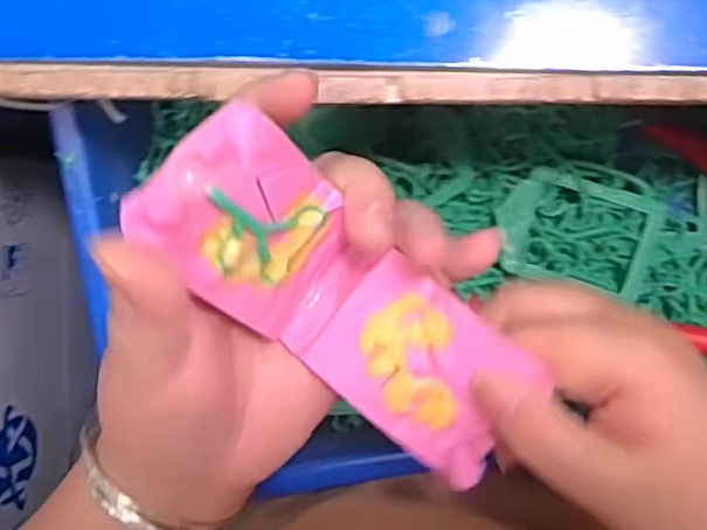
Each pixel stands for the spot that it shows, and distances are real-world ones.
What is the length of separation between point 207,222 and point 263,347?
6.4 cm

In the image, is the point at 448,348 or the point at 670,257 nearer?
the point at 448,348

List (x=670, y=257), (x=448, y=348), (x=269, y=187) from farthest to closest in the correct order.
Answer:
(x=670, y=257) → (x=448, y=348) → (x=269, y=187)

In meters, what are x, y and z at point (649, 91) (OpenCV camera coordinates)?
(0.090, -0.053, 0.228)

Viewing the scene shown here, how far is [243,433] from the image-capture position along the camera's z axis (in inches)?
9.34

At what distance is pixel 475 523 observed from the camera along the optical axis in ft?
1.083

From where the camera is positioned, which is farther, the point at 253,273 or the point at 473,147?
the point at 473,147

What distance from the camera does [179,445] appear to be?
0.217 metres

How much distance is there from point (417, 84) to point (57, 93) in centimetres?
12.0

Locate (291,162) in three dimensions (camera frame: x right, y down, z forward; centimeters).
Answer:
(-1.6, -2.7, 19.5)

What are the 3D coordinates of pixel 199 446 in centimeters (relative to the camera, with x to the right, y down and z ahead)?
(-4.5, 5.3, 21.9)

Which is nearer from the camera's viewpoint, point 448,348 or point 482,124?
point 448,348

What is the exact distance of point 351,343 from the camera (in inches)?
9.09

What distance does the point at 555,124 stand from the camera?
1.124 ft

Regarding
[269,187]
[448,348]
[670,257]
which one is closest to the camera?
[269,187]

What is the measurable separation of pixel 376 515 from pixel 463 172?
0.160 m

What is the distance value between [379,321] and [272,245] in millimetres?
45

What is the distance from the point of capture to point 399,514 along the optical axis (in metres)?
0.334

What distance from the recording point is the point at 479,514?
331 mm

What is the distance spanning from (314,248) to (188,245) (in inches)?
1.72

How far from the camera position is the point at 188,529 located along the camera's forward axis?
245 mm

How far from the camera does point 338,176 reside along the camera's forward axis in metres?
0.216

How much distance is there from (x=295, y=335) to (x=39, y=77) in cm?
12.3
